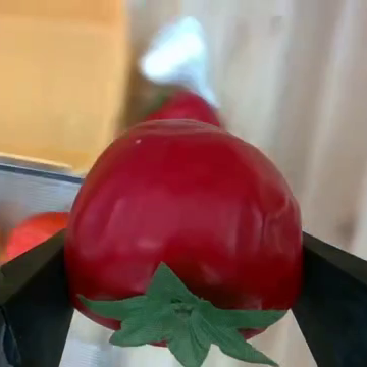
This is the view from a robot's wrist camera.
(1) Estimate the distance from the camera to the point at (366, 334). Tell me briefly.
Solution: Depth: 2.8 inches.
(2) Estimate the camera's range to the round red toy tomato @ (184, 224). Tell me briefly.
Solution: 2.8 inches, roughly.
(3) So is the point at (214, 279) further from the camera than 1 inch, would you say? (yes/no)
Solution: yes
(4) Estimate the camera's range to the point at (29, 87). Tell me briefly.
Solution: Close to 11.9 inches.
